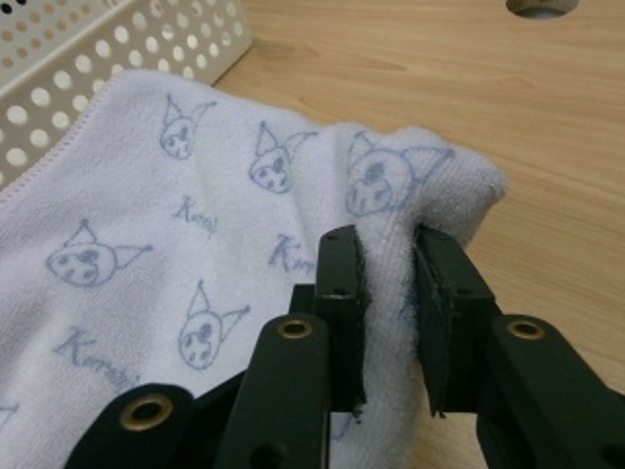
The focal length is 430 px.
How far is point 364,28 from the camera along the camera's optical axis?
1.077 feet

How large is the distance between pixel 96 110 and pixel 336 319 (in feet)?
0.50

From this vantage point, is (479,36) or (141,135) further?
(479,36)

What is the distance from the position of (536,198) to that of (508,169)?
23mm

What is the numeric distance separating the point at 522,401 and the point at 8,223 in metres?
0.15

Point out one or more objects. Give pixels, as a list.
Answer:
- towel (227, 243)

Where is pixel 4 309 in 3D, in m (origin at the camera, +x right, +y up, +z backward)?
(-0.084, -0.021, -0.122)

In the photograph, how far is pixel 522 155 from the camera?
218 mm

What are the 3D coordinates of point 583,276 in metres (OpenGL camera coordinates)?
(0.116, -0.018, -0.172)

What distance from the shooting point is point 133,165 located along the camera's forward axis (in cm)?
16.5

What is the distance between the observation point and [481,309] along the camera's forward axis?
69mm

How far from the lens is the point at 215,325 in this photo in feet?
0.38

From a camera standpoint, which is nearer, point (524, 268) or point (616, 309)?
point (616, 309)

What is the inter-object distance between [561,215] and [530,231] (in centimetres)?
1.8

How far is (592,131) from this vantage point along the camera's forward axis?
215 mm

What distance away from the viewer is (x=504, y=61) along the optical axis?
0.873ft

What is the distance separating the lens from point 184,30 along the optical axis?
0.29 meters

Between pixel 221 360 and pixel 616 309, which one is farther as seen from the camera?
pixel 616 309
